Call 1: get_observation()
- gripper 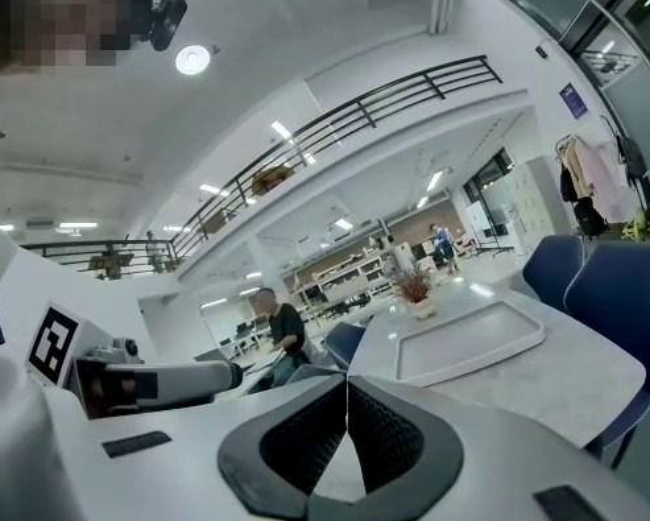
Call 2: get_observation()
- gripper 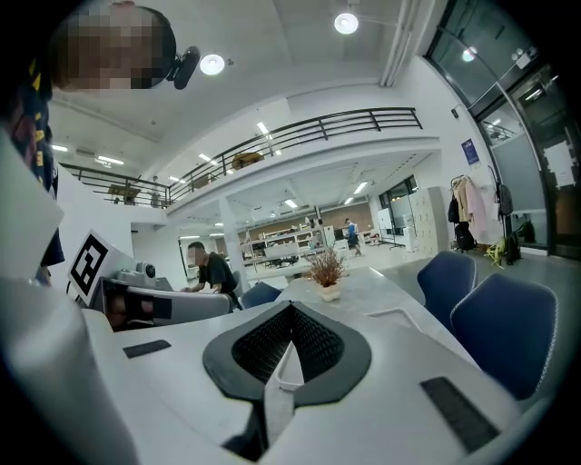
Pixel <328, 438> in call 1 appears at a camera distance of 80 mm.
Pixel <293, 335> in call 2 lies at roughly 95 mm from the camera.
